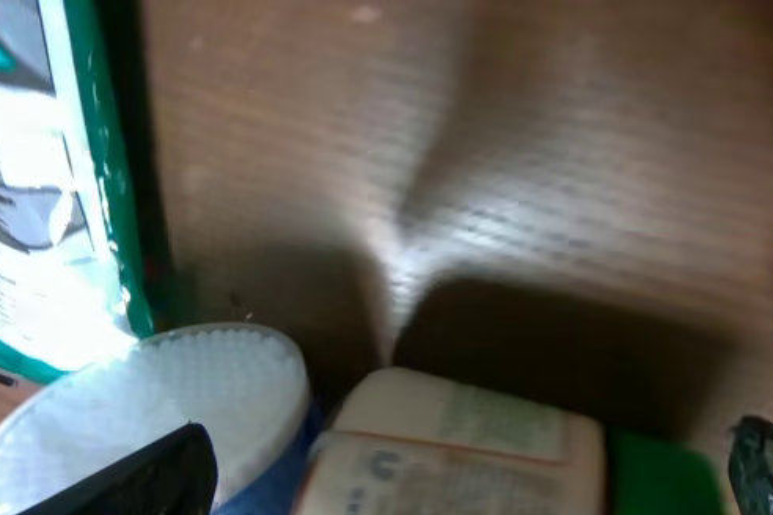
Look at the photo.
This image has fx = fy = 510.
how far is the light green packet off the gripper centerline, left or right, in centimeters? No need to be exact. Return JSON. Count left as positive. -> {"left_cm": 12}
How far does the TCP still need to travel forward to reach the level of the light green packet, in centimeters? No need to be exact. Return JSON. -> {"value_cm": 6}
